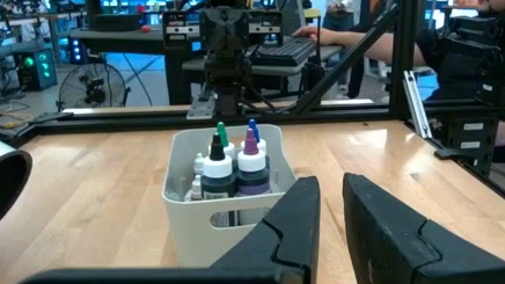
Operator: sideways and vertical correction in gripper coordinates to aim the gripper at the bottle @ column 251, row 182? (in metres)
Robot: Left 0.052 metres; down 0.133 metres
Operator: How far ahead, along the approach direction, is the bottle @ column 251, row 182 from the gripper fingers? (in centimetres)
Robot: 23.6 centimetres
